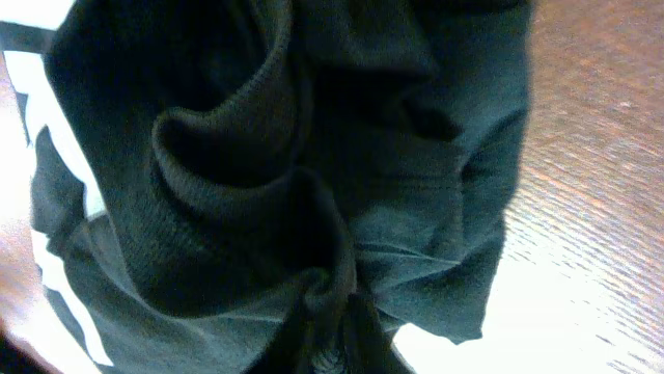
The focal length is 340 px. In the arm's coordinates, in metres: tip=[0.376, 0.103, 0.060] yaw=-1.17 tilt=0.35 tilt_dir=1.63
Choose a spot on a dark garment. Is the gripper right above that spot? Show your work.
Dark garment: at (339, 84)
Spot straight below the gripper: (365, 239)
Gap right in the picture ≈ -0.015 m
Gap up in the picture ≈ 0.060 m
Picture right, in the arm's axes = (cos(yaw), sin(yaw)) = (cos(-1.17), sin(-1.17)) = (0.390, -0.921)
Picture up, in the arm's axes = (-sin(yaw), cos(yaw)) = (0.921, 0.390)
Move = gap right * picture right + gap up * picture up = -0.015 * (0.390, -0.921) + 0.060 * (0.921, 0.390) = (0.049, 0.037) m
Goal = tip + move = (0.376, 0.103) + (0.049, 0.037) = (0.425, 0.140) m
Length of the move = sqrt(0.049^2 + 0.037^2) = 0.061 m
Lined up (within 0.02 m)? 0.061 >= 0.02, so no
